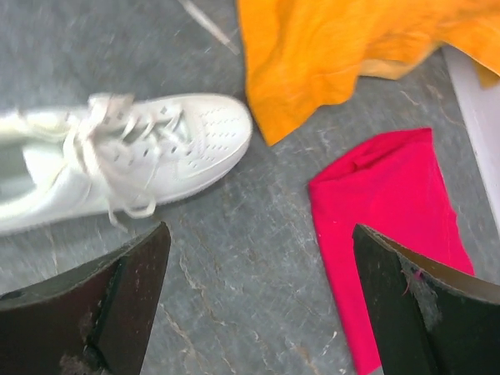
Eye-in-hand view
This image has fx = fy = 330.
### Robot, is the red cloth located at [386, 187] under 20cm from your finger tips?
no

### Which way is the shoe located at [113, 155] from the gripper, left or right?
left

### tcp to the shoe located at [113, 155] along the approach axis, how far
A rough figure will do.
9cm

